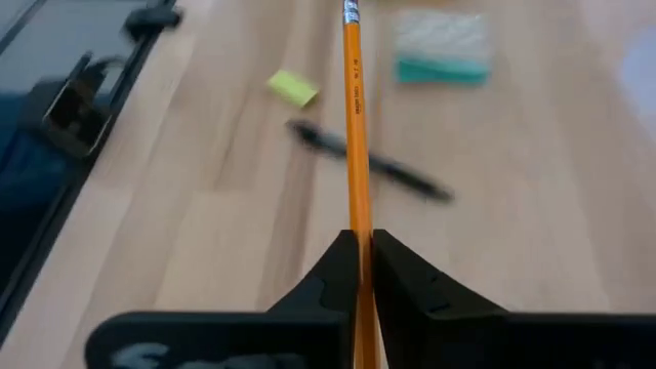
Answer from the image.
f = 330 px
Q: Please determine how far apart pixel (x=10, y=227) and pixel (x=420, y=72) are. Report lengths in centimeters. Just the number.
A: 34.6
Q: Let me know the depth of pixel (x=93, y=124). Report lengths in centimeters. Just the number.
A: 26.6
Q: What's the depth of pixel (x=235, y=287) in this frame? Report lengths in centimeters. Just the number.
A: 21.7
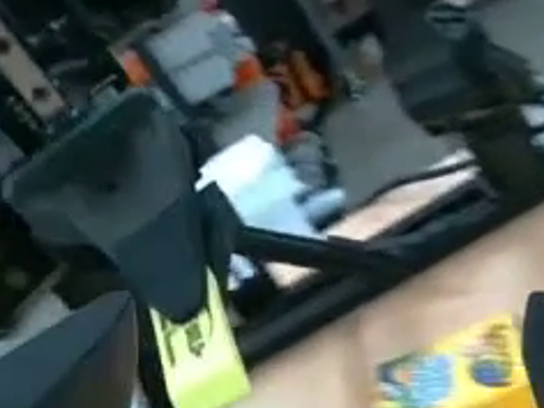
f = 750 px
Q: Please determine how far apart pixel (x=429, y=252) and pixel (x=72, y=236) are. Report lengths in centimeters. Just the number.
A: 42.0
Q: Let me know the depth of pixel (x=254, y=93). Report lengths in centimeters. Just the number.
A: 301.4
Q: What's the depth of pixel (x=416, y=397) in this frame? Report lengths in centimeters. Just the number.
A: 44.9
